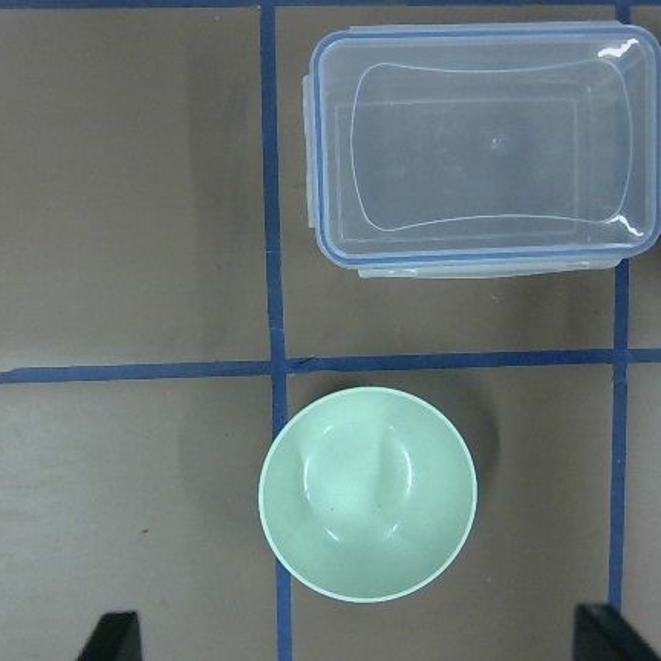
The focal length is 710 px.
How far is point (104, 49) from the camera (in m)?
0.45
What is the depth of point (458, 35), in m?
0.39
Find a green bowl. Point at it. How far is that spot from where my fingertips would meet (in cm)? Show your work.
Where the fingertips would meet: pixel (352, 623), depth ≈ 16.0 cm
Green bowl: pixel (366, 481), depth ≈ 48.0 cm
Ahead = object depth - fingertip depth = 48.0 - 16.0 = 32.0 cm
Right of the fingertips ≈ 3.3 cm
Down from the fingertips ≈ 1.9 cm
Straight-line distance = √(ahead² + right² + down²) = √(32.0² + 3.3² + 1.9²) = 32.2 cm
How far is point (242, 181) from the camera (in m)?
0.47
